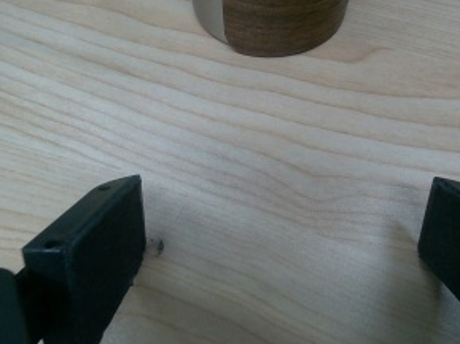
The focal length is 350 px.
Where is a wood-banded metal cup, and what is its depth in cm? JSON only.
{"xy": [269, 23], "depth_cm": 12.4}
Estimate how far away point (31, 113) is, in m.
0.127
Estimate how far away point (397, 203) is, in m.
0.110
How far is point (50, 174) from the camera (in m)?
0.115
